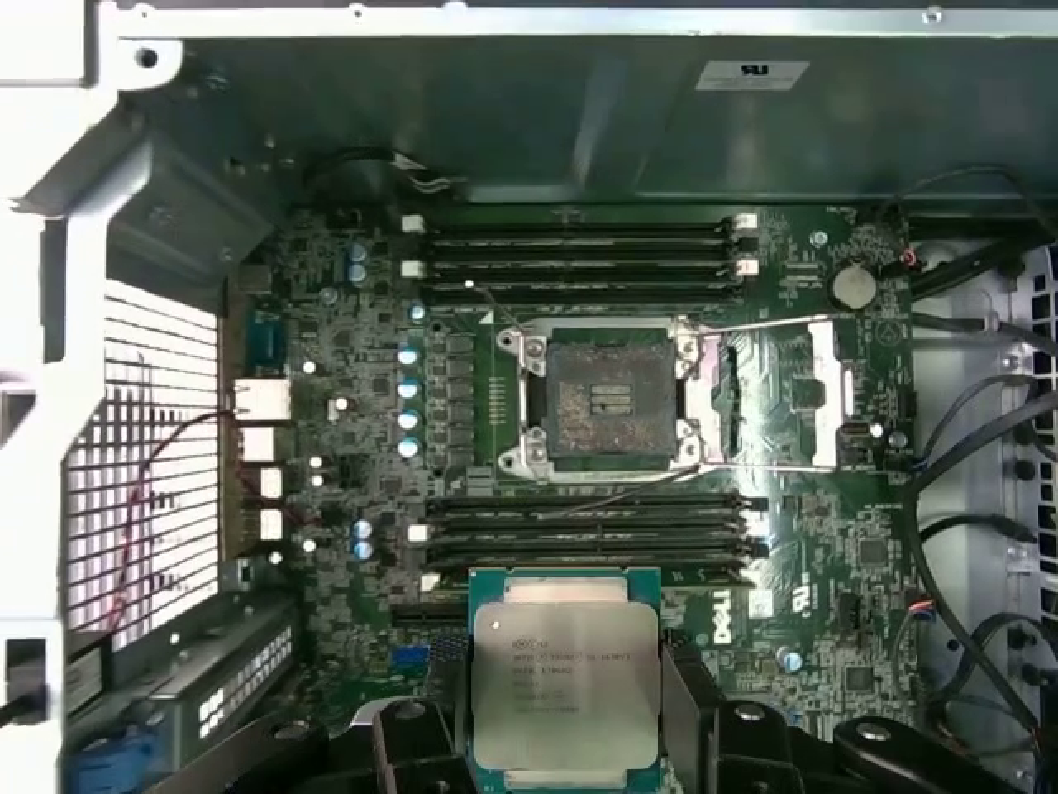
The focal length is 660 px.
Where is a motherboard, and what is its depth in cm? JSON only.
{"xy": [331, 414], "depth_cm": 29.4}
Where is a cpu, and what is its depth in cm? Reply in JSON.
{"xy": [561, 697], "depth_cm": 14.9}
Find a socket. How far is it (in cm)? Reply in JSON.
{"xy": [600, 404], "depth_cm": 30.0}
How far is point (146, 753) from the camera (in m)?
0.181
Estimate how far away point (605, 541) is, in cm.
29.6
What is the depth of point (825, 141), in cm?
24.3
